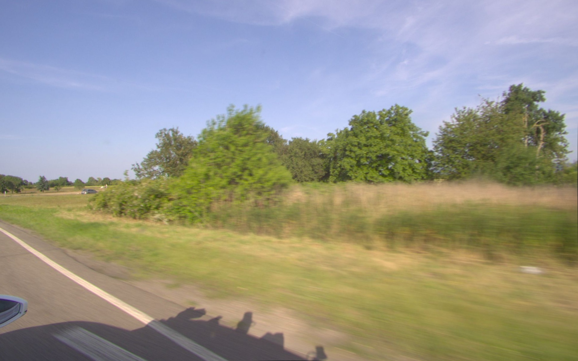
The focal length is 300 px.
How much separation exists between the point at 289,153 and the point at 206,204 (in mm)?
34062

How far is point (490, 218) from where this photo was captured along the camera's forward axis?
5835mm

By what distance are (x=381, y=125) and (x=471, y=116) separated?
30.7 feet

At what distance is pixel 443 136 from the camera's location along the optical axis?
108 feet

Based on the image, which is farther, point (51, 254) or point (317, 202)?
point (317, 202)

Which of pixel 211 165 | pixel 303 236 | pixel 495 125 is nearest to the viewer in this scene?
pixel 303 236

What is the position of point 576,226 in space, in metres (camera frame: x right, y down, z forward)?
(5.25, 0.72, 5.40)

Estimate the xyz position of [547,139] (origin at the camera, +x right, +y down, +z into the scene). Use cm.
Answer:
(3624, -628, 4153)

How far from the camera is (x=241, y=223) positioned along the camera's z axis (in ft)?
34.0

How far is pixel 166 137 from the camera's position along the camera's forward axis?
87.7 ft

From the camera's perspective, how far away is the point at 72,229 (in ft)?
33.8

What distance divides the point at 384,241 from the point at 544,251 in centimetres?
298

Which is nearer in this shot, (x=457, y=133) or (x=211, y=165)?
(x=211, y=165)

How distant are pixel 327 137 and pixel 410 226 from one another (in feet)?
141

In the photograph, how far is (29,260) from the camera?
617cm

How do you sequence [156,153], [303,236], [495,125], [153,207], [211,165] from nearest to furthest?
1. [303,236]
2. [211,165]
3. [153,207]
4. [156,153]
5. [495,125]

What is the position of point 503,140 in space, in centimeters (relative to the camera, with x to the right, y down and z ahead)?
(2137, -437, 2951)

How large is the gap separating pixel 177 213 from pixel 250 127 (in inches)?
185

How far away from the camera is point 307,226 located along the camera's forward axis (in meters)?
8.84

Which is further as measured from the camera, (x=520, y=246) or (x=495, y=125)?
(x=495, y=125)

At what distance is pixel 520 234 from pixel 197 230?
846 centimetres

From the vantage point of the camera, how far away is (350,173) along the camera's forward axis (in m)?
36.6

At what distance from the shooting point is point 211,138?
13.0 metres
